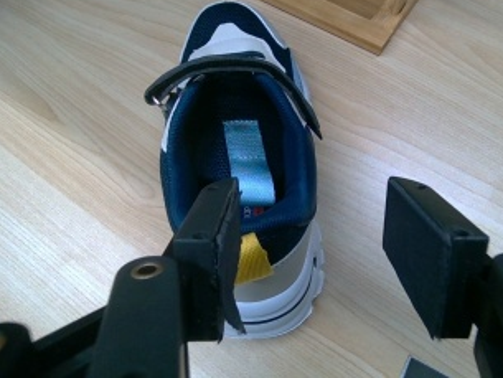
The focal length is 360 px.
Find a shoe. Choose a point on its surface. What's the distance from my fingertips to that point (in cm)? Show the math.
Where the fingertips would meet: pixel (311, 200), depth ≈ 11.2 cm
Shoe: pixel (231, 98), depth ≈ 20.9 cm
Forward = object depth − fingertip depth = 20.9 − 11.2 = 9.7 cm
Right of the fingertips ≈ -3.9 cm
Down from the fingertips ≈ -5.4 cm
Total distance = √(forward² + right² + down²) = √(9.7² + (-3.9)² + (-5.4)²) = 11.8 cm
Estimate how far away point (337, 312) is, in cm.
21.6
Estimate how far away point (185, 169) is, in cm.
17.0
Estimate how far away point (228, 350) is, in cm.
21.0
